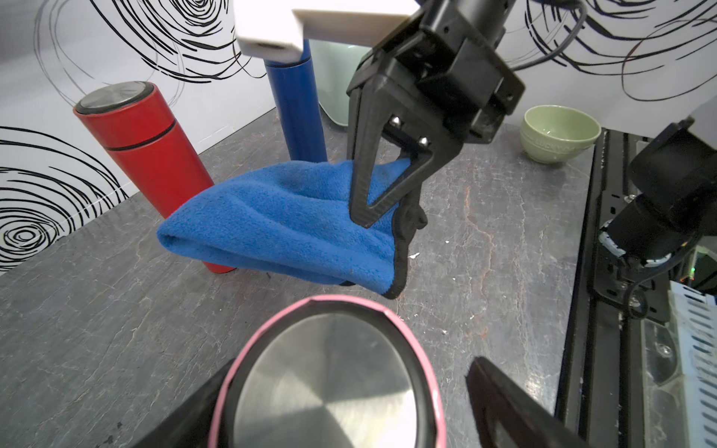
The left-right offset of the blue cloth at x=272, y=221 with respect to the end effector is two inches left.
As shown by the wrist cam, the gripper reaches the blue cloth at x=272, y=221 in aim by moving up.
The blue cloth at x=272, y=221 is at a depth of six inches.
